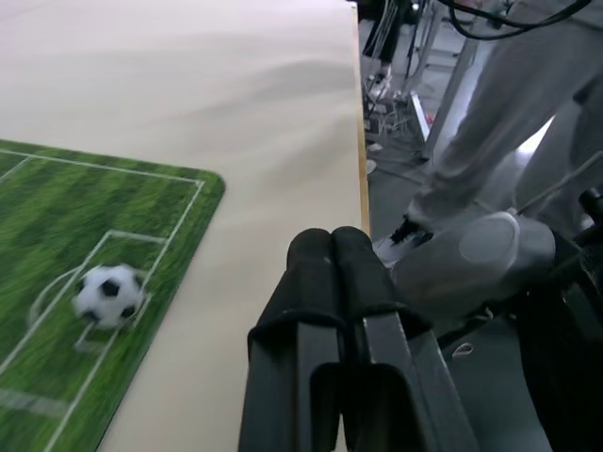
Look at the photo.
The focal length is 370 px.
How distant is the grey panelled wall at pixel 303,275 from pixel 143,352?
I can't answer that: there isn't a grey panelled wall in the photo.
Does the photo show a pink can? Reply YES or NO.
NO
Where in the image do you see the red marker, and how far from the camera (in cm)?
I'd need a view that shows the red marker, and this one doesn't.
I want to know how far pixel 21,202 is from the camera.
It's roughly 18.3 cm from the lens.
